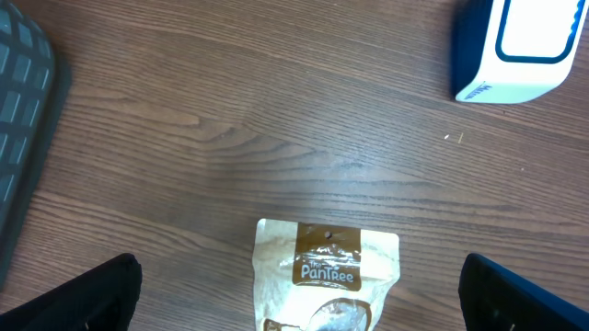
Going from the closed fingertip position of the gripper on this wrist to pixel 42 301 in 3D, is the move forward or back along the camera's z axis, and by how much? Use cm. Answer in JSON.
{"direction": "back", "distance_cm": 3.3}

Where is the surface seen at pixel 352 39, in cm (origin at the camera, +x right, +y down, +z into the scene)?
(6.5, -14.7, 34.2)

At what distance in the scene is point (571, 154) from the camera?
0.342 m

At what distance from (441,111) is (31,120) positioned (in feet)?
1.438

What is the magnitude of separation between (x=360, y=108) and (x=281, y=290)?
213 mm

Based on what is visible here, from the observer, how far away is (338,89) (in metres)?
0.339

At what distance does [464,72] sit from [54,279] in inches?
19.50

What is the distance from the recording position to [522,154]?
341mm

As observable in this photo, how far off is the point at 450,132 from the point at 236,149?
0.796ft

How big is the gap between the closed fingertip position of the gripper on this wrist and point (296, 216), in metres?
0.236

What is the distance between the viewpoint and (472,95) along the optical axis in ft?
1.059

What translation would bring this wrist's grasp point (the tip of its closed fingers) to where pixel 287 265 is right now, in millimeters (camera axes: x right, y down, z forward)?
(-8, 68, 214)

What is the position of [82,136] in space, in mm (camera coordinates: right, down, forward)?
(-236, -34, 327)

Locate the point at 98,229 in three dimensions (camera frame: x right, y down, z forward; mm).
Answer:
(-216, 68, 322)

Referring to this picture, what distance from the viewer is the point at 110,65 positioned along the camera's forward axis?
33.3 centimetres

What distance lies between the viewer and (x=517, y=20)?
0.887 ft

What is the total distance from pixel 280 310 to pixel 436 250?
0.600 ft

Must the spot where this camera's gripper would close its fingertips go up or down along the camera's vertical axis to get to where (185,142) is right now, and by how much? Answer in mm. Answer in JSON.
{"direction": "up", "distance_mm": 61}

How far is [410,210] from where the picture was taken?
334 millimetres

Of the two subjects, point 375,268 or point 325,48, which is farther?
point 325,48

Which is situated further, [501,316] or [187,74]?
[187,74]

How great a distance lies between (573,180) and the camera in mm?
340

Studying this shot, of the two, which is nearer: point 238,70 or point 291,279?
point 291,279

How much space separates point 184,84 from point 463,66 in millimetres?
308

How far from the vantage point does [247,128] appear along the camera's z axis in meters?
0.333
